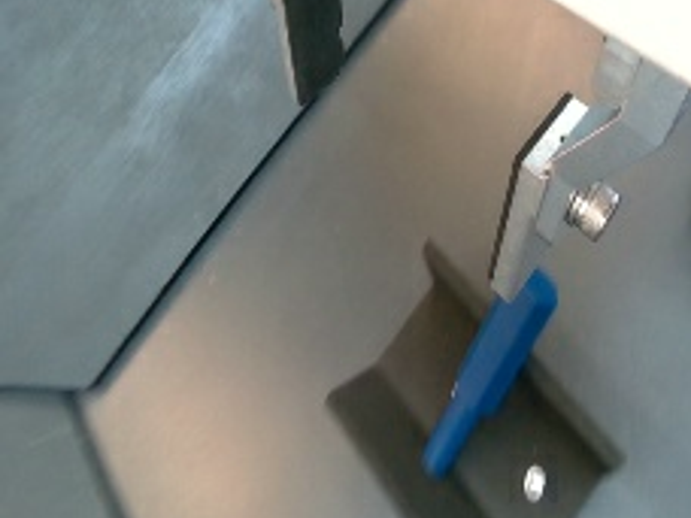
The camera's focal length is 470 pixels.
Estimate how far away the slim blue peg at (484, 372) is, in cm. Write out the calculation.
Physical size ≈ 2.2 cm
Endpoints: (465, 362), (510, 386)
Apparent size = √((510 - 465)² + (386 - 362)²) = 51 px
Distance = focal length × physical size / apparent size = 470 × 2.2 / 51 = 20.3 cm
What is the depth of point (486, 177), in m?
0.307
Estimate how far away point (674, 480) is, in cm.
23.6
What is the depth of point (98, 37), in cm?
31.2
